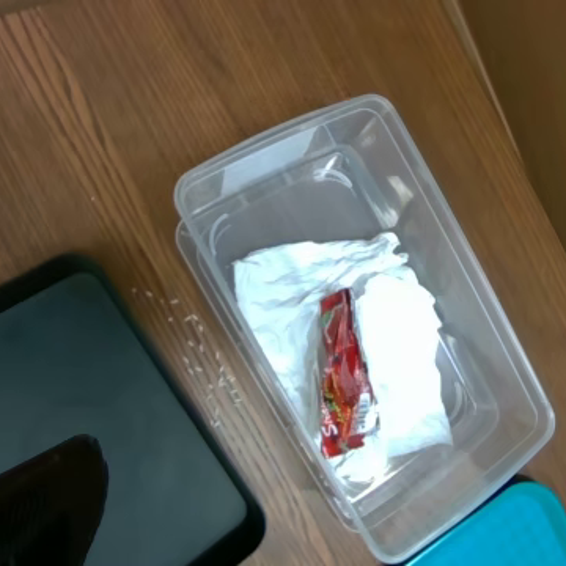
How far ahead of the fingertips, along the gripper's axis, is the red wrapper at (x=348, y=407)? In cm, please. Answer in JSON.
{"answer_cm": 25.6}

